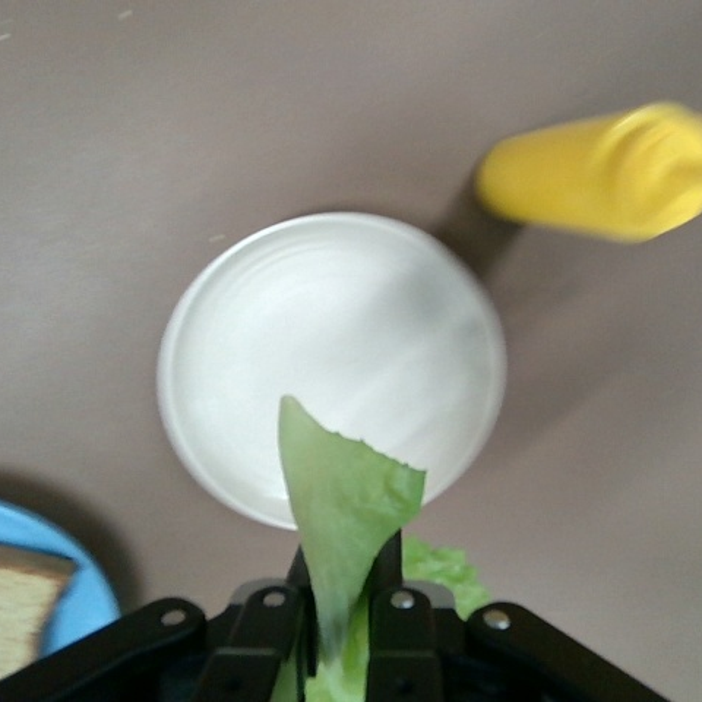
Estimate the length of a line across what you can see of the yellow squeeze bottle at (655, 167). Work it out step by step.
Actual size ~ 4.5 cm
Edge pixels: (642, 107), (670, 228)
Apparent size = sqrt((670 - 642)**2 + (228 - 107)**2) = 124 px
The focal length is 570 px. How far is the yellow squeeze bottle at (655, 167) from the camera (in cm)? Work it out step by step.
Distance = focal length * actual size / apparent size = 570 * 4.5 / 124 = 20.7 cm
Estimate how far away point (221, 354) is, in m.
0.339
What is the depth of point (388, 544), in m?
0.144
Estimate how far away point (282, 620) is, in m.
0.111
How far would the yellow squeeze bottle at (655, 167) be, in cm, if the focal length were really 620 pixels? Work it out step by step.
Distance = focal length * actual size / apparent size = 620 * 4.5 / 124 = 22.5 cm
